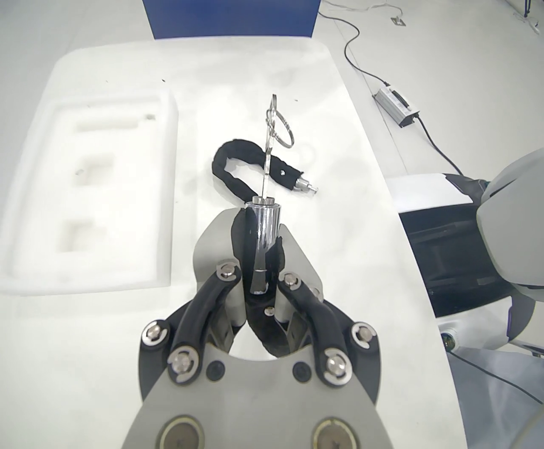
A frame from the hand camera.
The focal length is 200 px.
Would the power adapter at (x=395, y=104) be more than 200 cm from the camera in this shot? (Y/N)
N
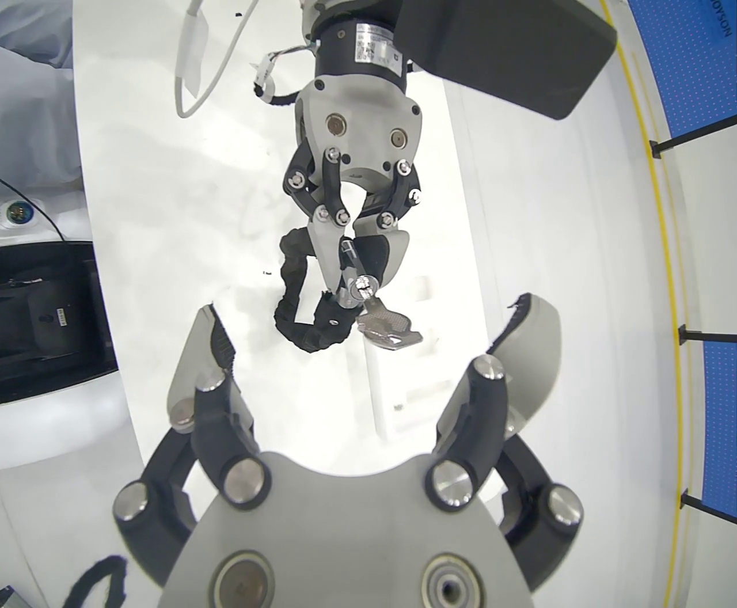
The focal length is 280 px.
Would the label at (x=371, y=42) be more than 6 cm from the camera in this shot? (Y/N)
Y
